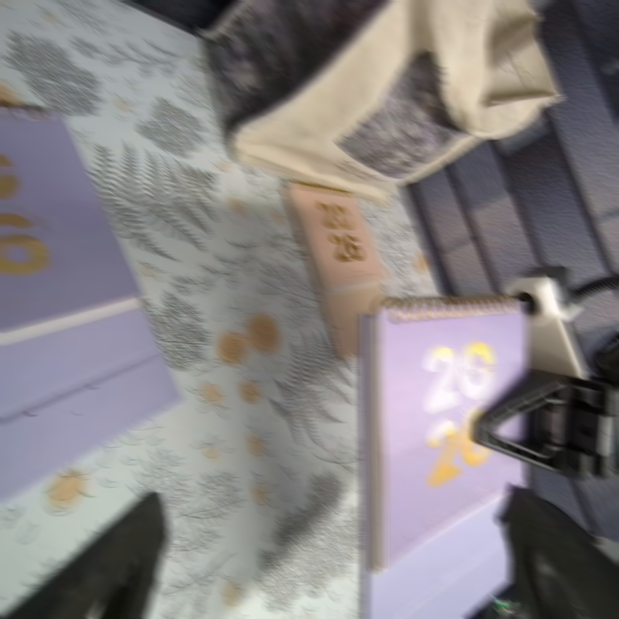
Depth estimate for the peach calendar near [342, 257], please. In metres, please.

0.469 m

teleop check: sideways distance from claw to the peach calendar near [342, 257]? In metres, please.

Right by 0.014 m

